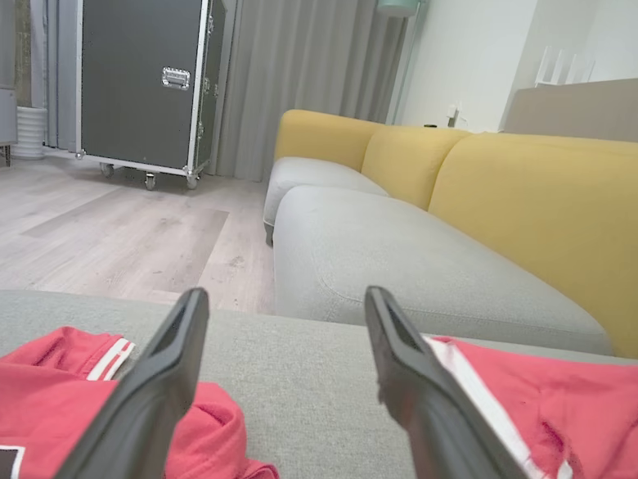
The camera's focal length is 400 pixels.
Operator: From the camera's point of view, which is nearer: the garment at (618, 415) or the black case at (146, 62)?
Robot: The garment.
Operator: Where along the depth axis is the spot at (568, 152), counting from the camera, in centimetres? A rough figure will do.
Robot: 106 centimetres.
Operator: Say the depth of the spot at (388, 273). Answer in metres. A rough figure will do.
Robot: 0.72 metres.
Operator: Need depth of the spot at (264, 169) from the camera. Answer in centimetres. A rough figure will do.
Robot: 363 centimetres.
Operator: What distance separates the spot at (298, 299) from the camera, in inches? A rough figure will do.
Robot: 29 inches.
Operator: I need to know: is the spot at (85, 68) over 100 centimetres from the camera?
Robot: Yep.
